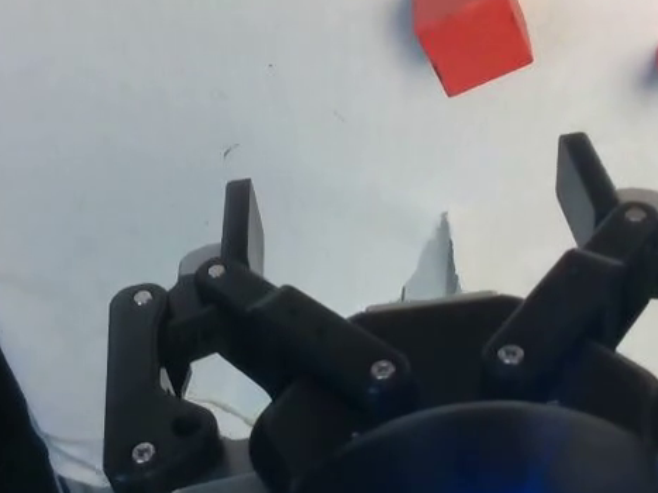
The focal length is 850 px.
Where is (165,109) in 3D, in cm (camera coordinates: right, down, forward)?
(-10.6, -8.9, 55.9)

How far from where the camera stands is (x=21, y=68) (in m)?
0.54

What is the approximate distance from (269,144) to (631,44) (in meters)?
0.23

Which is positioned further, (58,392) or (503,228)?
(58,392)

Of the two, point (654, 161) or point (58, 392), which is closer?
point (654, 161)

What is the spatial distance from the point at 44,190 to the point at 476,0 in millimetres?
332

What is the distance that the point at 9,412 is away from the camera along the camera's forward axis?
1154mm

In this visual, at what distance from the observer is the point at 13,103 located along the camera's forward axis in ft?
1.84

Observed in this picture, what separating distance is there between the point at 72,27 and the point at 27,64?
4.3 cm

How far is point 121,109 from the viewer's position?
0.56 metres

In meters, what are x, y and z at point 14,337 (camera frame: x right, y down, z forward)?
(-0.269, 0.078, 0.725)

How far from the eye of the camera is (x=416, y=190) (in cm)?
59.7

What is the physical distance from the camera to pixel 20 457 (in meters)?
1.11

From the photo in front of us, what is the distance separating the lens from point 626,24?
0.51 metres

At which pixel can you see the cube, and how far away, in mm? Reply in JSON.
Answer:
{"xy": [471, 38], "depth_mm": 462}

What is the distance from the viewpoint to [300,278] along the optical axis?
0.66m

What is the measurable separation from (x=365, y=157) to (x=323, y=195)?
44mm

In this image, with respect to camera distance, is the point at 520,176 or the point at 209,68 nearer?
the point at 209,68
